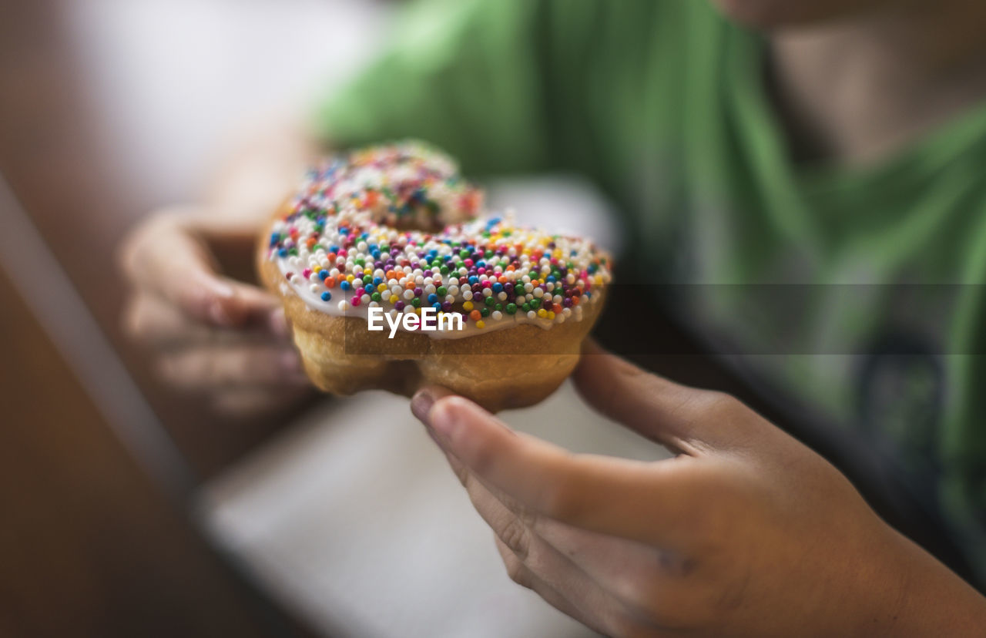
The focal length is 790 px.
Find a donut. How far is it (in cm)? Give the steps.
Position in the image: (425, 283)
Opposite edges: (265, 226), (585, 337)
Size in the image = √((585 - 265)² + (337 - 226)²) = 339 px
Real size ≈ 8.3 cm
Distance = focal length · real size / size in the image = 790 · 8.3 / 339 = 19.3 cm
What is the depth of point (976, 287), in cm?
24.1
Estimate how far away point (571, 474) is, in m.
0.157
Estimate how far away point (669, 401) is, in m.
0.187
